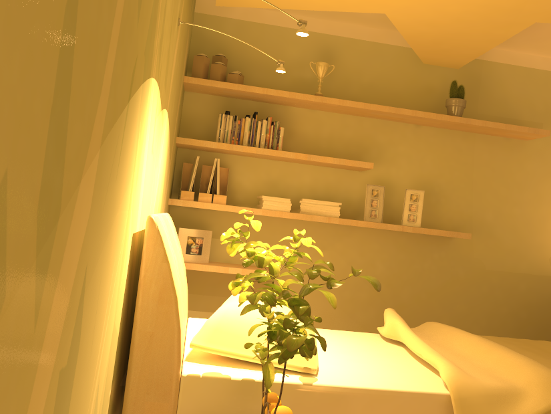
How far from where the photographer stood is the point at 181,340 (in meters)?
2.00

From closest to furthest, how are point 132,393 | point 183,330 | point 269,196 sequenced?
point 132,393
point 183,330
point 269,196

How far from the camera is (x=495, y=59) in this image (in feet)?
14.6

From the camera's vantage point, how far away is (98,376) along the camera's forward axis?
1.56 meters

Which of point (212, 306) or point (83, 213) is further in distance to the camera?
point (212, 306)

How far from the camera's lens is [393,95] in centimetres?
434

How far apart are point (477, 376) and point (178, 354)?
1.12m

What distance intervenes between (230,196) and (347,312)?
1.18 metres

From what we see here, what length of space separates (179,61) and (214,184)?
3.82ft

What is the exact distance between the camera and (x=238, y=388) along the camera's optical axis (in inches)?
78.9

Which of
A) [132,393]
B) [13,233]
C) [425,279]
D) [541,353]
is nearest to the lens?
[13,233]

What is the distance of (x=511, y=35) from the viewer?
3.42m

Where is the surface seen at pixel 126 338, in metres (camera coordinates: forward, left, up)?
(2.19, 0.54, -0.48)

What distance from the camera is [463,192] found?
440 cm

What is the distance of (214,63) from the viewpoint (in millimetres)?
4052

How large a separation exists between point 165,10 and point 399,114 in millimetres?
2306

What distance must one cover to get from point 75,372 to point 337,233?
3.18 m

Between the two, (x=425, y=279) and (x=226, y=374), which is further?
(x=425, y=279)

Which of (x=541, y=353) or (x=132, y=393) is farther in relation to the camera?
(x=541, y=353)

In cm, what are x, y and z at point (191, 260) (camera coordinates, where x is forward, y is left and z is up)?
(392, 55, -35)

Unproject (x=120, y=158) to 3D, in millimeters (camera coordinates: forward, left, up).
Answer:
(1464, 380, 120)

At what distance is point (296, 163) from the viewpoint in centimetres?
424

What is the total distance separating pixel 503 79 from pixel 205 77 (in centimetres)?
227
